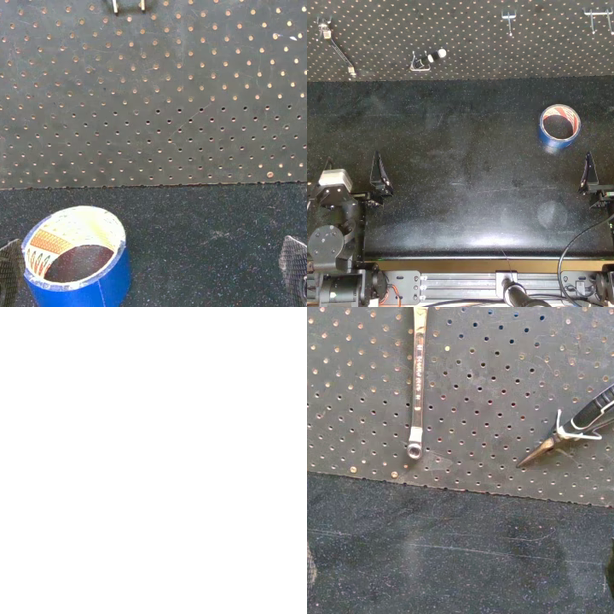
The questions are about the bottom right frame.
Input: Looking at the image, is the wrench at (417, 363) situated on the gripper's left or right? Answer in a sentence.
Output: With respect to the fingers, the wrench at (417, 363) is located on the left.
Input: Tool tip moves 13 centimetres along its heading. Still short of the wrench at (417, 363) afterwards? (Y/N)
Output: Y
